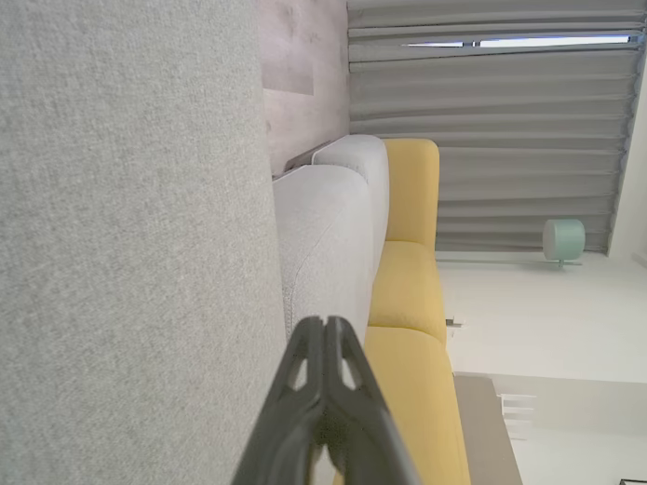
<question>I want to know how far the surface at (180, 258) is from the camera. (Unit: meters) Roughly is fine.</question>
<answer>0.21m</answer>
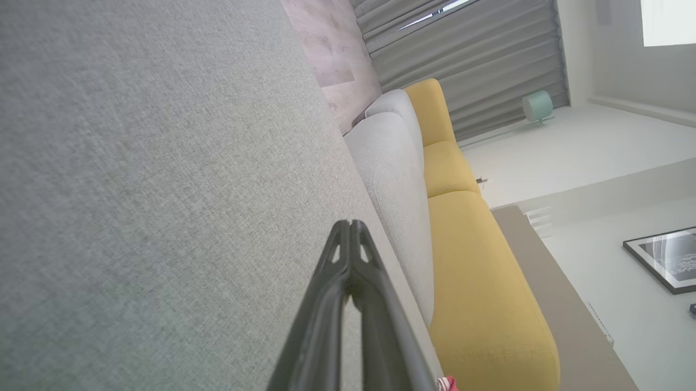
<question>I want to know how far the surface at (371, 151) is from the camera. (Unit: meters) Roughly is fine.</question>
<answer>0.80m</answer>
